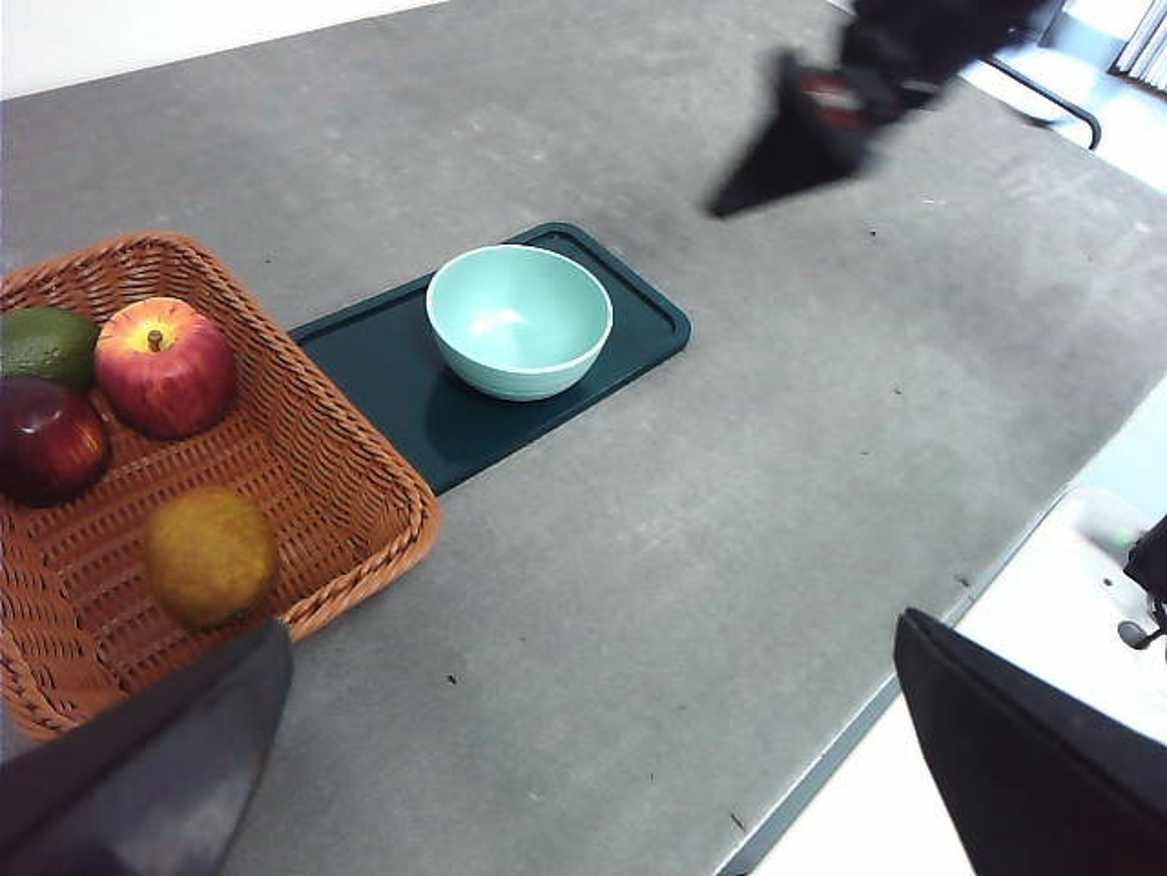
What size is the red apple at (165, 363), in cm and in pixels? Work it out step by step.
True span ≈ 7.8 cm
Edge pixels: (165, 298), (165, 438)
Span in pixels = 438 − 298 = 140 px
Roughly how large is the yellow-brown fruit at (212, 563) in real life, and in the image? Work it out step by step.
True span ≈ 6.7 cm
Edge pixels: (188, 491), (231, 619)
Span in pixels = √((231 − 188)² + (619 − 491)²) = 135 px
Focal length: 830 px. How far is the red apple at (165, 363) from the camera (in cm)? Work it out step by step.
Depth = focal length × true span ÷ span in pixels = 830 × 7.8 ÷ 140 = 46.2 cm
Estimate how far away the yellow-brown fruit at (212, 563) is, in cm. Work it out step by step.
Depth = focal length × true span ÷ span in pixels = 830 × 6.7 ÷ 135 = 41.2 cm
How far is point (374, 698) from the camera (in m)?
0.418
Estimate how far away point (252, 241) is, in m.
0.618
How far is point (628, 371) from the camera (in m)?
0.590
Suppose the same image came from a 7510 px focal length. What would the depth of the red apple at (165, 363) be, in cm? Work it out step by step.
Depth = focal length × true span ÷ span in pixels = 7510 × 7.8 ÷ 140 = 418.4 cm
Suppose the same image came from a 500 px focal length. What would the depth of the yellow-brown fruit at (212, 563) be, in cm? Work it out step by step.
Depth = focal length × true span ÷ span in pixels = 500 × 6.7 ÷ 135 = 24.8 cm
